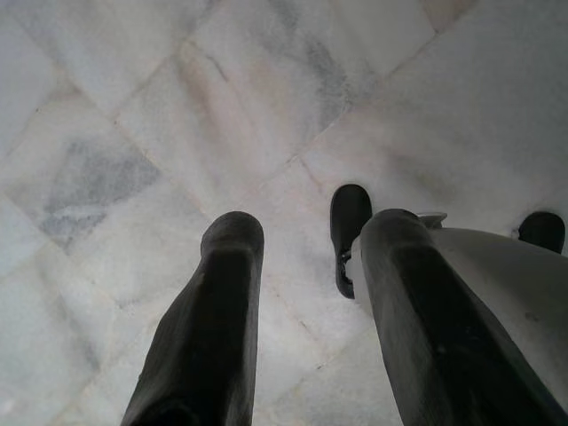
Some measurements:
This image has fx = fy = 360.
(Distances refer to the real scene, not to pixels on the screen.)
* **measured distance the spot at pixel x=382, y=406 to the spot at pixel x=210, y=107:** 601 mm.
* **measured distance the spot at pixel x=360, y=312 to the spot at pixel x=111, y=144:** 527 mm.
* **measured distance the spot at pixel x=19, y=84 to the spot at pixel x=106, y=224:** 289 mm.
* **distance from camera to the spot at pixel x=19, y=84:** 640 mm.
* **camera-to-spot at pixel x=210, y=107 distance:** 616 mm.
